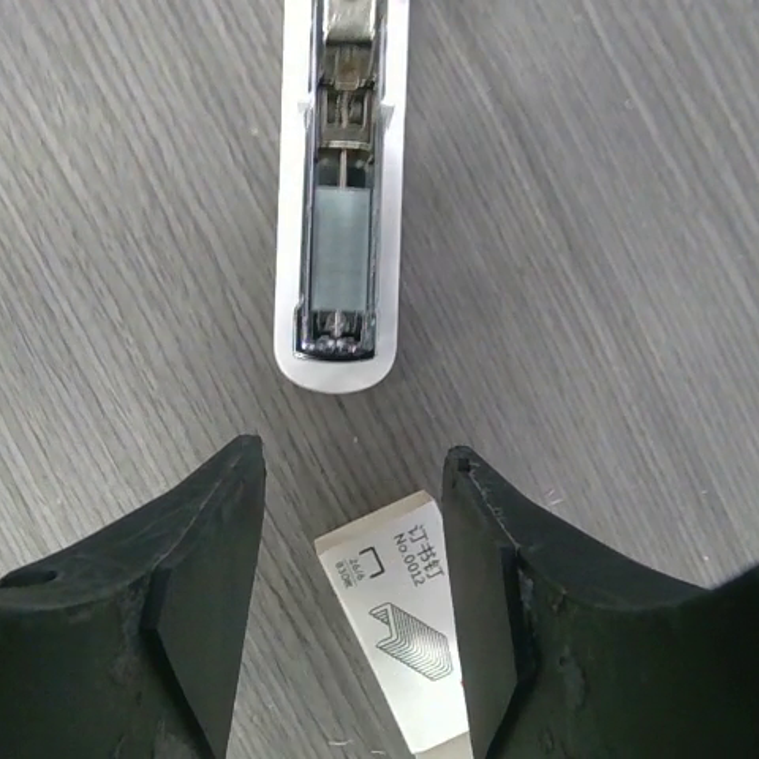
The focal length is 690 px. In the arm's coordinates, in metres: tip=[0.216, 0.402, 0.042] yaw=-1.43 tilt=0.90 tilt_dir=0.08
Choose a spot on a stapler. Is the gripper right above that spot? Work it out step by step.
Stapler: at (343, 48)
Spot straight below the gripper: (344, 449)
Gap right in the picture ≈ -0.002 m
Gap up in the picture ≈ 0.086 m
Picture right, in the arm's axes = (cos(yaw), sin(yaw)) = (cos(-1.43), sin(-1.43)) = (0.140, -0.990)
Picture up, in the arm's axes = (-sin(yaw), cos(yaw)) = (0.990, 0.140)
Move = gap right * picture right + gap up * picture up = -0.002 * (0.140, -0.990) + 0.086 * (0.990, 0.140) = (0.085, 0.014) m
New position = tip + move = (0.216, 0.402) + (0.085, 0.014) = (0.301, 0.416) m
Distance to move = sqrt(0.085^2 + 0.014^2) = 0.086 m
Lined up (within 0.02 m)? 0.086 >= 0.02, so no
